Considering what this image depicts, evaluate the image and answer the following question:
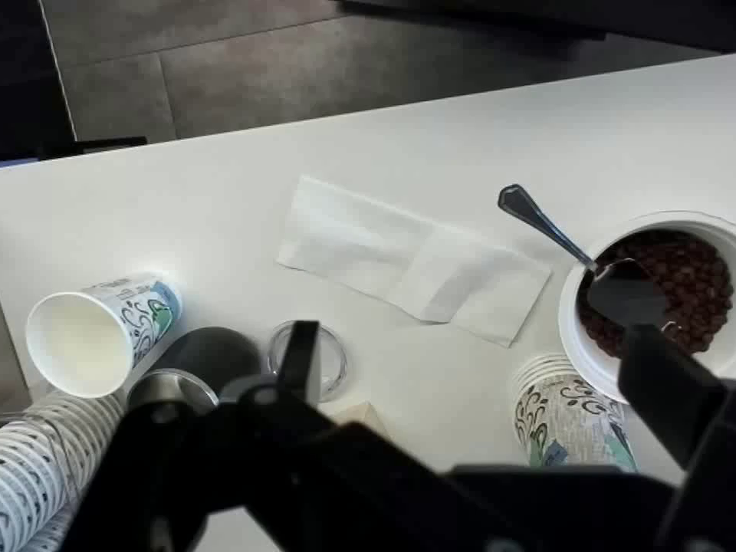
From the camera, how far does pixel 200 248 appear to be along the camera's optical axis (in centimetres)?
51.7

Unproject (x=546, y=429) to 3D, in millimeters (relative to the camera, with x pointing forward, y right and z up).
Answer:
(408, 129, -111)

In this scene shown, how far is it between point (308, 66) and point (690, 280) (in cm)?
107.9

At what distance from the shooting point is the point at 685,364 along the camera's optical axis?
131mm

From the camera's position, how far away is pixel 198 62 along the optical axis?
1.349 m

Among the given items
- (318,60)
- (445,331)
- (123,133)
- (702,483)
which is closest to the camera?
(702,483)

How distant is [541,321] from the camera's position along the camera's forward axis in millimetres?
484

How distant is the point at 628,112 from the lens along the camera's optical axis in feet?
1.418

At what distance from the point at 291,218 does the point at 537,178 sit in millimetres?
210

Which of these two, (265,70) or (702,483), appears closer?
(702,483)

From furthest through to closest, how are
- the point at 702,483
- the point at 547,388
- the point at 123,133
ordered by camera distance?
the point at 123,133
the point at 547,388
the point at 702,483

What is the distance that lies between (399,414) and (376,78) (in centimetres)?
96.3

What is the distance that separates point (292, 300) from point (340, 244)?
0.233ft

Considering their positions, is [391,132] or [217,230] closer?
[391,132]

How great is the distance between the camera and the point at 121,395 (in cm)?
56.2

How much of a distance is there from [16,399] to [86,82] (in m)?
1.082

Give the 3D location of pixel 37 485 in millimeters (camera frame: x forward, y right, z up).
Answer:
(447, -263, -168)

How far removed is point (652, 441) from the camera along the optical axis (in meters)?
0.492

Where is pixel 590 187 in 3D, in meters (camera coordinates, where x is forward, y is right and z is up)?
(0.450, 0.177, 0.070)

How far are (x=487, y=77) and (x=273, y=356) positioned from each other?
3.160 ft

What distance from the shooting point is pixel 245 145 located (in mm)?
485

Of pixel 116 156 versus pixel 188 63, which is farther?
pixel 188 63

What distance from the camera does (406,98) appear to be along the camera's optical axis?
1299 mm
